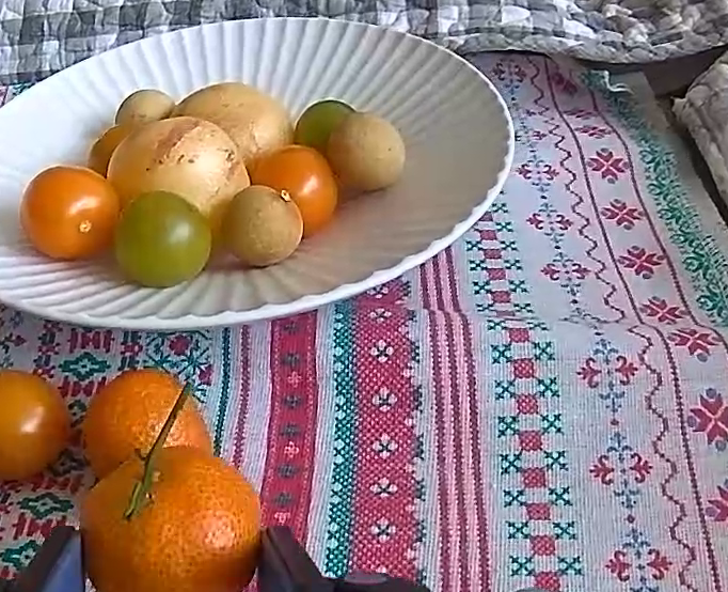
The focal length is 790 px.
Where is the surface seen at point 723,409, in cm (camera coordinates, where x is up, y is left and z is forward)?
(-3.0, -10.8, 21.8)

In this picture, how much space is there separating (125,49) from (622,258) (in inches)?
9.36

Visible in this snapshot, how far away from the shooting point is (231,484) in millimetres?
137

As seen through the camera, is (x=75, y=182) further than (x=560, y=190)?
No

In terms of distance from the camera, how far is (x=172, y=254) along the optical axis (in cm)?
23.3

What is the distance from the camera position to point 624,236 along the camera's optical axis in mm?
295

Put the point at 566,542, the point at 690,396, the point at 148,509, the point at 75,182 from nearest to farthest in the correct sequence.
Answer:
the point at 148,509 → the point at 566,542 → the point at 690,396 → the point at 75,182

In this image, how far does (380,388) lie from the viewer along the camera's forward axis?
23.3cm

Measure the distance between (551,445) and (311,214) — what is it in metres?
0.110

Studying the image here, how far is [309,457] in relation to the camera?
0.221 meters

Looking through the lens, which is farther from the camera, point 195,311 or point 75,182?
point 75,182

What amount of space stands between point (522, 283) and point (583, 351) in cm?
4.6

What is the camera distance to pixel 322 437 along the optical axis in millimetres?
225

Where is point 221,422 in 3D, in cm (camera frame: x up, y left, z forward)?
(-3.7, 4.2, 22.9)

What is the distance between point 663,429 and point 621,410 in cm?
1.4

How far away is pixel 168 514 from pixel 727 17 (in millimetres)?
344

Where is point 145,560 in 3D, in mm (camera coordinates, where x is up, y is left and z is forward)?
(-44, 36, 124)

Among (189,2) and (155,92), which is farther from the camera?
(189,2)

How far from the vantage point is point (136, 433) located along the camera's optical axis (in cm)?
18.9

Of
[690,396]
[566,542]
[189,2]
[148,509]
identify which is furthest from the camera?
[189,2]

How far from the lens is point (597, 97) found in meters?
0.371

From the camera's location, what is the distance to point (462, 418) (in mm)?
225

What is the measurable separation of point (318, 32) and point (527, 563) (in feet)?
0.834
